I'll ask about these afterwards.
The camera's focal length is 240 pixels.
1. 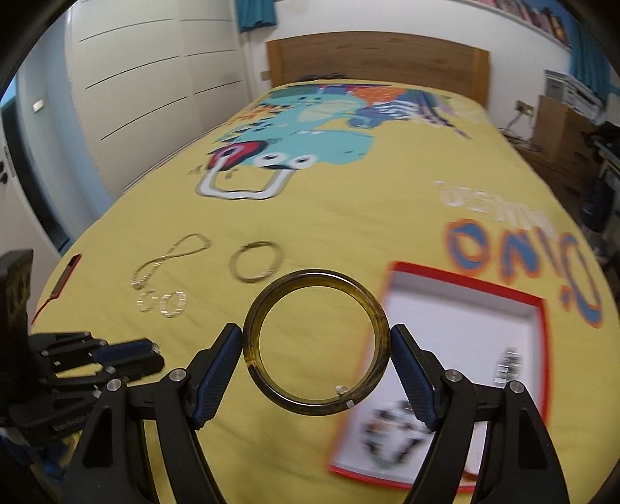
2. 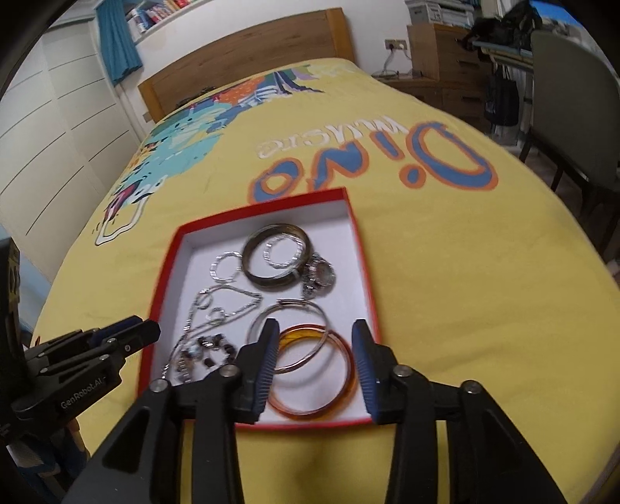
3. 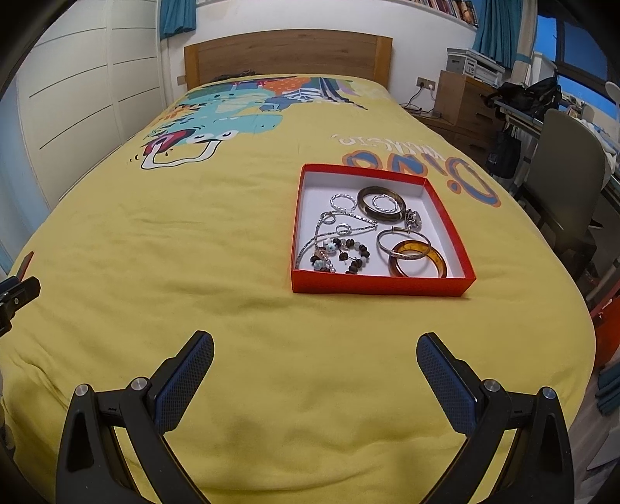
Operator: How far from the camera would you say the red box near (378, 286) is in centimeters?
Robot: Around 22.6 cm
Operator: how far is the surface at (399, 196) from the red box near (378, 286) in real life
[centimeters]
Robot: Around 18.8 cm
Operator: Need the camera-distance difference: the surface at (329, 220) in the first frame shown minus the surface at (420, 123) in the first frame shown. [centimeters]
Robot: Around -38.1 cm
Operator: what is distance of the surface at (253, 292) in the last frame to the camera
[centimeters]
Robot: Around 23.7 cm
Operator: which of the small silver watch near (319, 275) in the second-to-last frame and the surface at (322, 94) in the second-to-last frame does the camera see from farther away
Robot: The surface at (322, 94) in the second-to-last frame
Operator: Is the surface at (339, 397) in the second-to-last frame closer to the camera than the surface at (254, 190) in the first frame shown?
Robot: Yes
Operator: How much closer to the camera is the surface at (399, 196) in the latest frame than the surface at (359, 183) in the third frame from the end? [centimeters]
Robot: 6.6 cm
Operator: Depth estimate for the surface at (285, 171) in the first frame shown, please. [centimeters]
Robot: Around 47.0 cm
